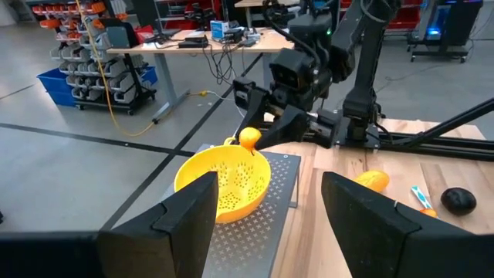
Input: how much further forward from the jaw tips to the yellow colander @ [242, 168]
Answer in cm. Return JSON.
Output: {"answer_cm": 31.1}
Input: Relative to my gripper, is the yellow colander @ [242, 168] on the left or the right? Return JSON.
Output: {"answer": "left"}
